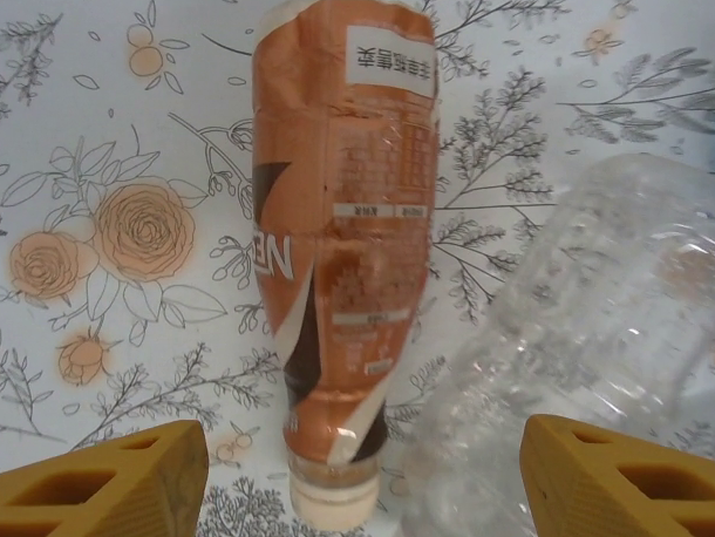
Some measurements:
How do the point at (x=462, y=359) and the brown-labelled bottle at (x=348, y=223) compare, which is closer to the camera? The brown-labelled bottle at (x=348, y=223)
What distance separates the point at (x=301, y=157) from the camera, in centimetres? Approximately 12.3 cm
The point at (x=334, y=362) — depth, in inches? Approximately 5.4 in
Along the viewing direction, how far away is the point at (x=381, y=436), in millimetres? Approximately 155 mm
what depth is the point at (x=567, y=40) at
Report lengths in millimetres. Approximately 181 mm
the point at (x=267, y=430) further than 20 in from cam No
